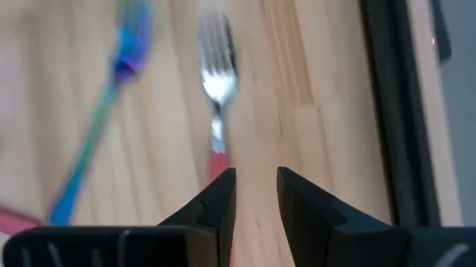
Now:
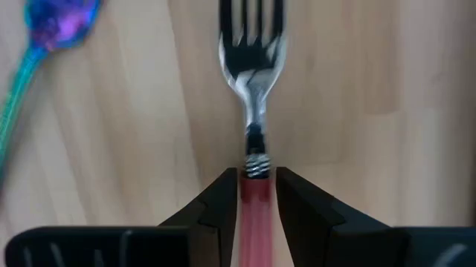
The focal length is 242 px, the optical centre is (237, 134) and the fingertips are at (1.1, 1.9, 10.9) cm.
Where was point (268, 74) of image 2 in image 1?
[228, 90]
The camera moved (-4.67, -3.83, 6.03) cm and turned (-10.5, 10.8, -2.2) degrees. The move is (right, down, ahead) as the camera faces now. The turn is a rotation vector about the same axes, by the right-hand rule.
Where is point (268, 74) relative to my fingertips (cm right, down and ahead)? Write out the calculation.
Same point in image 1: (228, 90)
Lens distortion: small
Corrected for the turn = (228, 90) rotated by (10.5, -10.8, 2.2) degrees = (182, 39)
Shift in x = 182 - 268 = -86 px
Pixels from centre = 182 - 237 = -55 px
Depth = (focal length * move right - pixels from centre * move ahead) / shift = (242 * (-4.67) - (-55) * 6.03) / (-86) = (-1130.14 - (-331.65)) / (-86) = -798.49 / (-86) = 9.3 cm
Right of the camera = (x - centre x) * depth / focal length = (268 - 237) * 9.3 / 242 = 1.2 cm
Down from the camera = (y - centre y) * depth / focal length = (74 - 134) * 9.3 / 242 = -2.3 cm
From the fingertips = (right, down, depth) - fingertips = (1.2, -2.3, 9.3) - (1.1, 1.9, 10.9) = (0.1, -4.2, -1.6) cm
Would the fingertips close on that exact spot? no
